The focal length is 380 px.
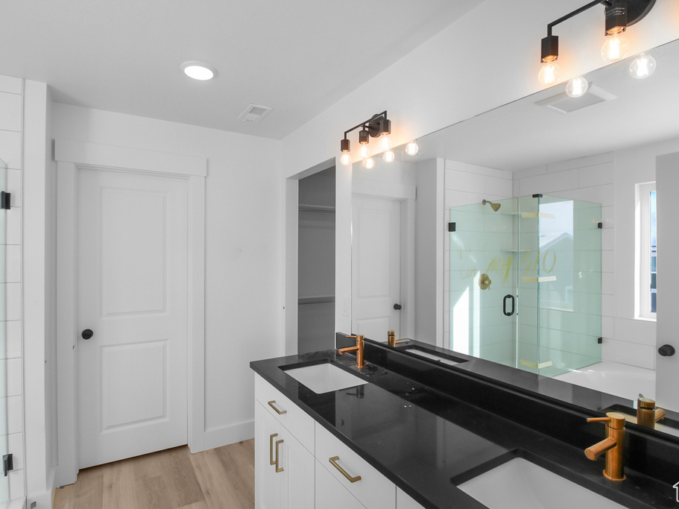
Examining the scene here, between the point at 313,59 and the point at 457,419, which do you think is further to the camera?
the point at 313,59

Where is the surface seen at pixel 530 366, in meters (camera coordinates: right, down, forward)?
(0.65, 0.38, 1.33)

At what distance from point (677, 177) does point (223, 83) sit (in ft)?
6.49

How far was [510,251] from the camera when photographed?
139 centimetres

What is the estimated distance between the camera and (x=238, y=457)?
268 centimetres

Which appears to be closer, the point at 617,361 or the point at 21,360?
the point at 617,361

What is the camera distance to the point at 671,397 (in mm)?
1003

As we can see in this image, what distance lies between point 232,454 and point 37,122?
244 centimetres

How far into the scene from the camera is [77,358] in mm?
2402

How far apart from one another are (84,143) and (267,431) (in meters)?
2.08

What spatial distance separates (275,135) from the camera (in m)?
2.96

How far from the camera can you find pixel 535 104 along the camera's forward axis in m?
1.28

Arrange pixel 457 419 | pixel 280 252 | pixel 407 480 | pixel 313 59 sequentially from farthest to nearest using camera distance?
1. pixel 280 252
2. pixel 313 59
3. pixel 457 419
4. pixel 407 480

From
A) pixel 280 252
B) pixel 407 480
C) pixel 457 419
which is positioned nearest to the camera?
pixel 407 480

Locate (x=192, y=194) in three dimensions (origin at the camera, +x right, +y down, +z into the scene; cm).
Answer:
(-107, -43, 271)

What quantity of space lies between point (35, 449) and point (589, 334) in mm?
2663

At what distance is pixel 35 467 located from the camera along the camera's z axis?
2.00 meters

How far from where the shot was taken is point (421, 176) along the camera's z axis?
1.75m

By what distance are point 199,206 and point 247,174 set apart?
465 millimetres

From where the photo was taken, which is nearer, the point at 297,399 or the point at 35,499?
the point at 297,399

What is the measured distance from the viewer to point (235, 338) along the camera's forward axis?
2.90m

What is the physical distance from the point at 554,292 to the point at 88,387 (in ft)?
9.00

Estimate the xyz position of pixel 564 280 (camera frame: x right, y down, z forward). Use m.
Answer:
(0.71, 0.08, 1.24)
